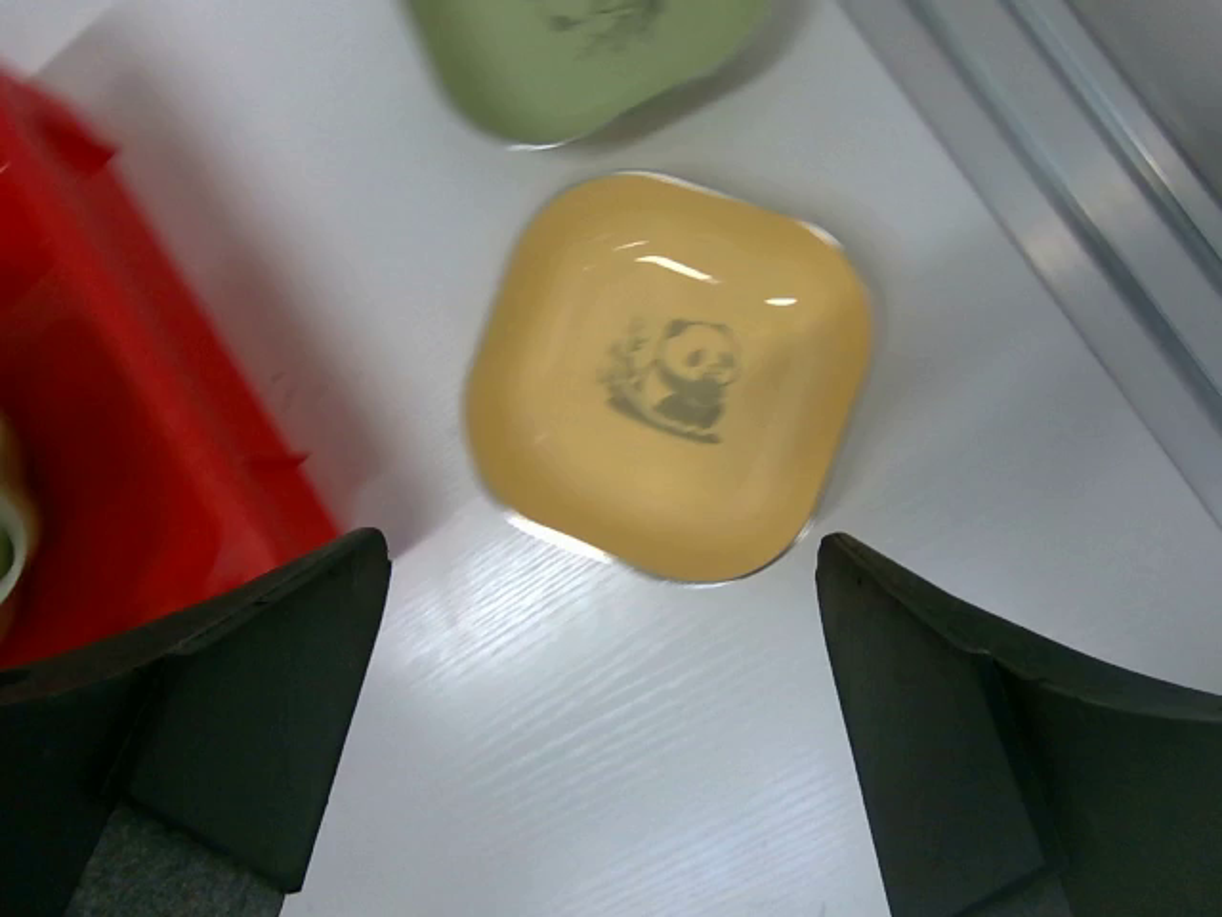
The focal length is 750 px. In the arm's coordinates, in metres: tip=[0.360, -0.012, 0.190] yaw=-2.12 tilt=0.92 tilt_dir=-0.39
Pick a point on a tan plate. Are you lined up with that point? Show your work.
Tan plate: at (669, 371)
Where the gripper would land, going straight down: (698, 511)
Error right in the picture ≈ -0.012 m
Error up in the picture ≈ 0.058 m
Picture right, in the arm's axes = (cos(yaw), sin(yaw)) = (cos(-2.12), sin(-2.12)) = (-0.522, -0.853)
Picture up, in the arm's axes = (-sin(yaw), cos(yaw)) = (0.853, -0.522)
Move = error right * picture right + error up * picture up = -0.012 * (-0.522, -0.853) + 0.058 * (0.853, -0.522) = (0.056, -0.020) m
Goal = tip + move = (0.360, -0.012) + (0.056, -0.020) = (0.416, -0.032) m
Distance to move = sqrt(0.056^2 + (-0.020)^2) = 0.059 m
Lined up (within 0.02 m)? 0.059 >= 0.02, so no
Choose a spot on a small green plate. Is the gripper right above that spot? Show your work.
Small green plate: at (541, 71)
Where the gripper would land, going straight down: (698, 511)
Error right in the picture ≈ -0.068 m
Error up in the picture ≈ 0.191 m
Picture right, in the arm's axes = (cos(yaw), sin(yaw)) = (cos(-2.12), sin(-2.12)) = (-0.522, -0.853)
Picture up, in the arm's axes = (-sin(yaw), cos(yaw)) = (0.853, -0.522)
Move = error right * picture right + error up * picture up = -0.068 * (-0.522, -0.853) + 0.191 * (0.853, -0.522) = (0.198, -0.042) m
Goal = tip + move = (0.360, -0.012) + (0.198, -0.042) = (0.558, -0.054) m
Distance to move = sqrt(0.198^2 + (-0.042)^2) = 0.202 m
Lined up (within 0.02 m)? 0.202 >= 0.02, so no
